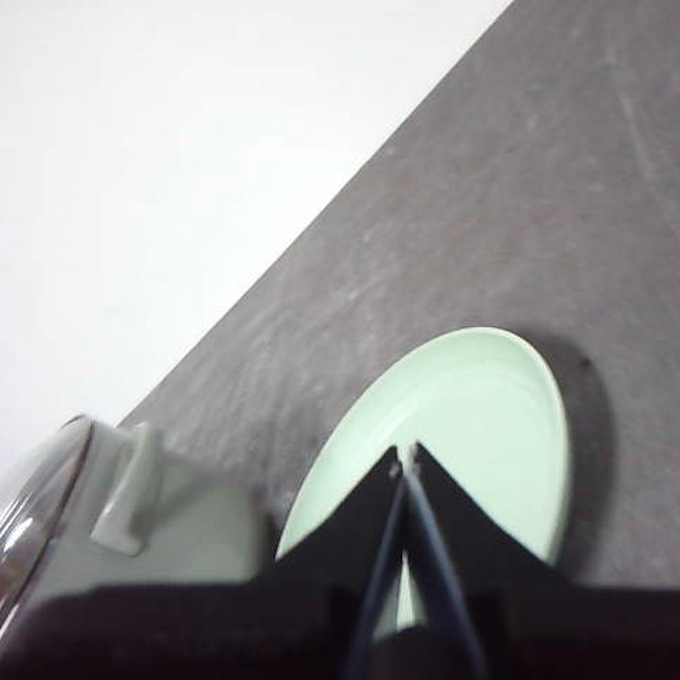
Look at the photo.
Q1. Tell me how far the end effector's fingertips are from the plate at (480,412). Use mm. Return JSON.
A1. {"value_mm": 200}

